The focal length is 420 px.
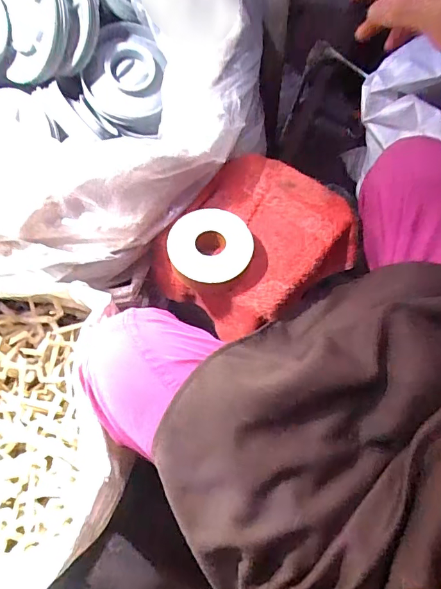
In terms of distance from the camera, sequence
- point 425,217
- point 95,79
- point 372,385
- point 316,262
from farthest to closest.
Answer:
1. point 95,79
2. point 316,262
3. point 425,217
4. point 372,385

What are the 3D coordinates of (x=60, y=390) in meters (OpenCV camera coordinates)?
(-0.190, 0.114, 0.501)

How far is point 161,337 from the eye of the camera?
38.7 centimetres

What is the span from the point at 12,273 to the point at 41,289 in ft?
0.114

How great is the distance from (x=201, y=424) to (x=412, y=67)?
56.5 centimetres

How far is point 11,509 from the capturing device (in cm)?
44.0

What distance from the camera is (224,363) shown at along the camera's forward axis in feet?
1.266

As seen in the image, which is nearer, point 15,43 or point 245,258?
point 245,258

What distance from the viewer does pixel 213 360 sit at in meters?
0.384

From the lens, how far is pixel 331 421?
382mm

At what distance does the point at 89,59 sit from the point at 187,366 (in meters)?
0.452

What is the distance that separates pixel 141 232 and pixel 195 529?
1.061 ft

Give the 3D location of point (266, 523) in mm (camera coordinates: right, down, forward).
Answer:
(37, 185, 343)

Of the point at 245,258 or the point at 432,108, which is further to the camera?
the point at 432,108

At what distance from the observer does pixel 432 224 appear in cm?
46.3

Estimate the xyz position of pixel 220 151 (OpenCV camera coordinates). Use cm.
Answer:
(0.0, -17.8, 52.4)

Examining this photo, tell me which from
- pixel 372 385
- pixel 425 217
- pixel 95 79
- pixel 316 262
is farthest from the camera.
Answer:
pixel 95 79

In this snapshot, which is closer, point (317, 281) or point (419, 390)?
point (419, 390)

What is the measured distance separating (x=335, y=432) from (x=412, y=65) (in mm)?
518

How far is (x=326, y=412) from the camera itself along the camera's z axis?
0.382 meters

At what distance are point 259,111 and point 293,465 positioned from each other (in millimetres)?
485

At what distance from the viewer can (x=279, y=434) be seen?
35.9 centimetres

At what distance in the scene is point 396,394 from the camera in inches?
16.53
